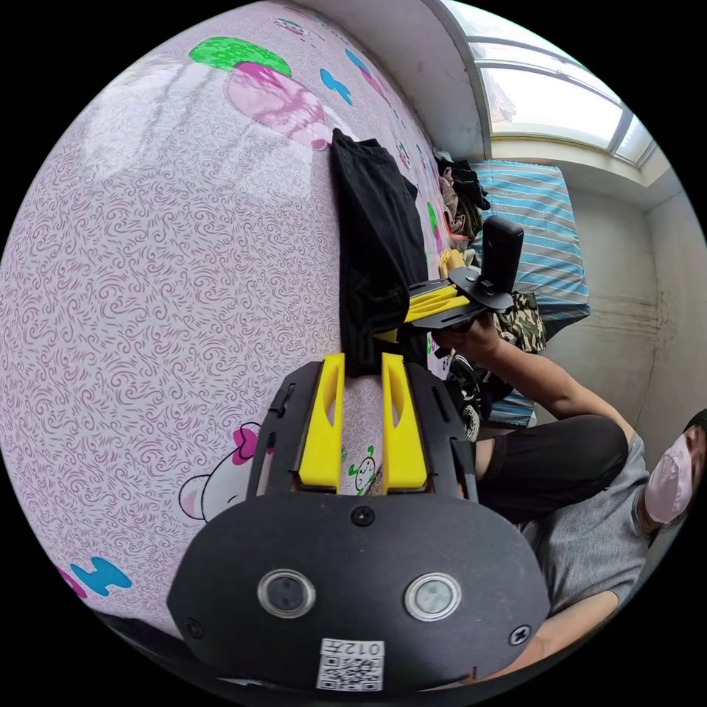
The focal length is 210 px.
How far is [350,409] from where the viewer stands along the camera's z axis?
0.618 ft

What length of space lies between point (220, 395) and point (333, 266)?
0.129 m

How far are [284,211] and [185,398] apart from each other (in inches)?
5.08

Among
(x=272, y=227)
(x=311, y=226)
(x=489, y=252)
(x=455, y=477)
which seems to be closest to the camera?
(x=455, y=477)

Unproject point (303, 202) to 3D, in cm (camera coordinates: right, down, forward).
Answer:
(-3.9, -11.8, 12.8)

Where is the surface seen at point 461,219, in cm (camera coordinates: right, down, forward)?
(49.7, -65.1, 76.2)

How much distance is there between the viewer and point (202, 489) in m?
0.077

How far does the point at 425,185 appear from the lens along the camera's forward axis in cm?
49.0

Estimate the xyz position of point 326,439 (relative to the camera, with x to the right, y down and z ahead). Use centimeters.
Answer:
(-1.1, 3.0, 7.4)

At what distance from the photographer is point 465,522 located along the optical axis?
1.64 inches

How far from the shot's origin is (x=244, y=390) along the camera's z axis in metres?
0.104

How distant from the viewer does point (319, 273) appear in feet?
0.491

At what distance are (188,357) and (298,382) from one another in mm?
55

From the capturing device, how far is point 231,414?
96mm

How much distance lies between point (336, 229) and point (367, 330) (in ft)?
0.311

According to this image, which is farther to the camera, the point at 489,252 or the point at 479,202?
the point at 479,202

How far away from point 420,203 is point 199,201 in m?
0.525

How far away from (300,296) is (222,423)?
0.094 m

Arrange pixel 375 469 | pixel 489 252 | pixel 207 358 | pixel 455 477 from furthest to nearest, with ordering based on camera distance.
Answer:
pixel 375 469 → pixel 489 252 → pixel 207 358 → pixel 455 477

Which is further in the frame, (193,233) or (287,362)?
(287,362)

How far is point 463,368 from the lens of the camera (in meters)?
0.691

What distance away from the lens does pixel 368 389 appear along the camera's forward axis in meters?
0.216

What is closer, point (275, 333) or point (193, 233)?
point (193, 233)
